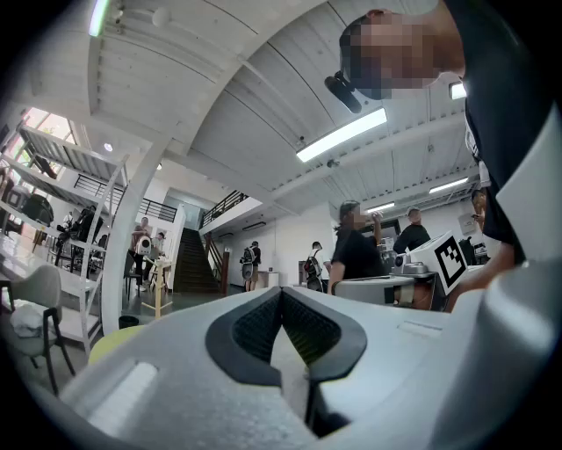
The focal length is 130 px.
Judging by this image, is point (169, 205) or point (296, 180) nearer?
point (296, 180)

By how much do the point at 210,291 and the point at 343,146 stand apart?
512.0cm

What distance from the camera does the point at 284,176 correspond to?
2797 millimetres

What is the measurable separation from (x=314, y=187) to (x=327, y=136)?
173.9 cm

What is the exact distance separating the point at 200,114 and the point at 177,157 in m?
0.977

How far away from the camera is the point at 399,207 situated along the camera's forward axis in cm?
378.4

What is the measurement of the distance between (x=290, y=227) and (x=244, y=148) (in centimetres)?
282.7

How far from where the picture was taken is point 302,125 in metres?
1.683

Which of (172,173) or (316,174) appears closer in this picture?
(316,174)

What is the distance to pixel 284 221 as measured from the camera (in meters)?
4.560

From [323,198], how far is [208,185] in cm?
733.9

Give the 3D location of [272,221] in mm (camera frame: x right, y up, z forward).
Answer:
(-329, 56, 4893)

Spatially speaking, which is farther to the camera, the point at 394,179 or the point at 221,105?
the point at 394,179

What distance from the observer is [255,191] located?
9.858ft

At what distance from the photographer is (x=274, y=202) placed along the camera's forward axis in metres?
3.421

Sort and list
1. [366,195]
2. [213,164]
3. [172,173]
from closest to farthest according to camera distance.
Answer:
1. [213,164]
2. [366,195]
3. [172,173]

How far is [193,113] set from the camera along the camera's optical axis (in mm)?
1365

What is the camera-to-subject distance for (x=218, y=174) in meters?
2.333

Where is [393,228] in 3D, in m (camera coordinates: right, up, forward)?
(4.602, -0.191, 4.481)

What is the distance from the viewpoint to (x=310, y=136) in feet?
6.093

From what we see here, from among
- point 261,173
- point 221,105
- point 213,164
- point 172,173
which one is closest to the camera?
point 221,105

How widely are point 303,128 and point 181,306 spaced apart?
383.0 centimetres

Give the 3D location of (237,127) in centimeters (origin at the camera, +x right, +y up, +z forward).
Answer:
(-66.3, 145.7, 168.8)
